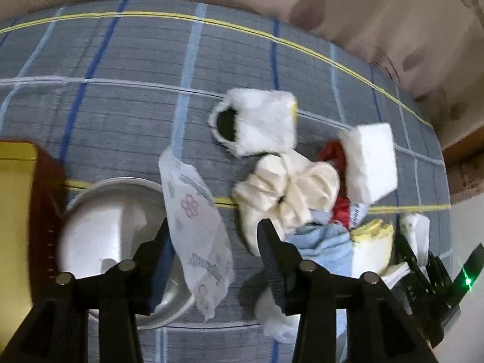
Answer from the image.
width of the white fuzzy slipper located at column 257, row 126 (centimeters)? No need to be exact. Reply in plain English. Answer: The white fuzzy slipper located at column 257, row 126 is approximately 8 cm in width.
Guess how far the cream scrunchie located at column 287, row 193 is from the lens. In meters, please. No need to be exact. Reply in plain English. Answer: Seen from the camera, the cream scrunchie located at column 287, row 193 lies at a depth of 0.18 m.
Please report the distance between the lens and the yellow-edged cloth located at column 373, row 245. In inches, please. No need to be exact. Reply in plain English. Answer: The range from the camera to the yellow-edged cloth located at column 373, row 245 is 7 in.
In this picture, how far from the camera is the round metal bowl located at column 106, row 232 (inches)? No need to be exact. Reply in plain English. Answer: The round metal bowl located at column 106, row 232 lies at roughly 5 in from the camera.
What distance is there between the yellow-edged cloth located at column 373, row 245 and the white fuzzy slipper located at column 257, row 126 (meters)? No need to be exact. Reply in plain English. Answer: The segment joining the yellow-edged cloth located at column 373, row 245 and the white fuzzy slipper located at column 257, row 126 has a length of 0.18 m.
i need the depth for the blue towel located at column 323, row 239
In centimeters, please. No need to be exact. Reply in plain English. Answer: The camera sees the blue towel located at column 323, row 239 at a depth of 16 cm.
